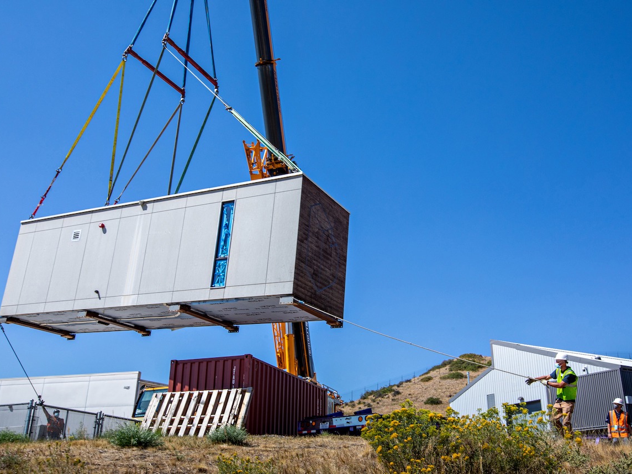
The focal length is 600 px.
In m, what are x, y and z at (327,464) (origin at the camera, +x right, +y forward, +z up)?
(0.16, 8.62, -3.26)

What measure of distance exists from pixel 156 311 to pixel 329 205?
423 cm

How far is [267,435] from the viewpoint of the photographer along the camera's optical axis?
15.8 m

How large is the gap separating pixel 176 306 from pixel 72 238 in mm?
3434

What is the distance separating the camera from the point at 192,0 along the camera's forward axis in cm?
1648

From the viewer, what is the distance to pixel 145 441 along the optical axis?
11763mm

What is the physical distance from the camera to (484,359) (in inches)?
2465

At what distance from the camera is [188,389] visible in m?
17.3

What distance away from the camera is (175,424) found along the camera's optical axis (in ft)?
51.5

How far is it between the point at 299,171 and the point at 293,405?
31.4 feet

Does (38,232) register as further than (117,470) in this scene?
Yes

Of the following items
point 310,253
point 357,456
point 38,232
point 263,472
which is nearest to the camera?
point 263,472

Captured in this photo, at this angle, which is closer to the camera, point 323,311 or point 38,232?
point 323,311

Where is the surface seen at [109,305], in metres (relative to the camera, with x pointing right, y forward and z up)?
(-4.26, 12.49, -1.41)

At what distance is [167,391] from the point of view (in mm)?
19195

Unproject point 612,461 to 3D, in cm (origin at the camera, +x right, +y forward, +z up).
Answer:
(403, 810, -305)

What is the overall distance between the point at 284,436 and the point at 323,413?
4.52 meters

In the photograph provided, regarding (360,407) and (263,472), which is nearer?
(263,472)

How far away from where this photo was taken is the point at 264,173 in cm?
1991

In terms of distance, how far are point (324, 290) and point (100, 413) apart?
8.61 metres

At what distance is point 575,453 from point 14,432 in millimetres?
11545

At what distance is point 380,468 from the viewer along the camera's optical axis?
318 inches

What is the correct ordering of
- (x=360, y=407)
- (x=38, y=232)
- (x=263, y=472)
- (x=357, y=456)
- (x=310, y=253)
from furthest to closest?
(x=360, y=407) → (x=38, y=232) → (x=310, y=253) → (x=357, y=456) → (x=263, y=472)
